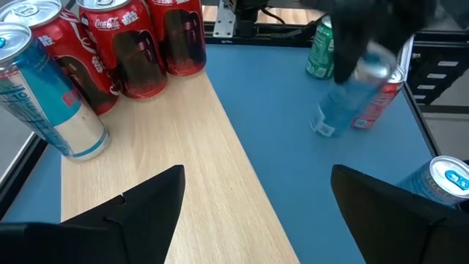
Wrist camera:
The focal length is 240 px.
<question>Is the Coca-Cola can at pixel (116, 21) to the right or left of the gripper in the image? Format: JSON</question>
<answer>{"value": "left"}</answer>
<question>Which horizontal direction does the silver-and-blue can at pixel (41, 97) take toward the Coca-Cola can at pixel (116, 21) in this image, right or left? Format: JSON</question>
<answer>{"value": "right"}</answer>
<question>Should the Coca-Cola can at pixel (116, 21) go down or up in the frame in order to reach the silver-and-blue can at pixel (41, 97)? Format: JSON</question>
<answer>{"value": "down"}</answer>
<question>In the picture, is the silver-and-blue can at pixel (41, 97) further left or further right than the red Coke can at pixel (176, 14)? Format: JSON</question>
<answer>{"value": "left"}</answer>
<question>Looking at the frame, which way is the silver-and-blue can at pixel (41, 97) from the red Coke can at pixel (176, 14), up or down? Format: JSON</question>
<answer>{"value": "down"}</answer>
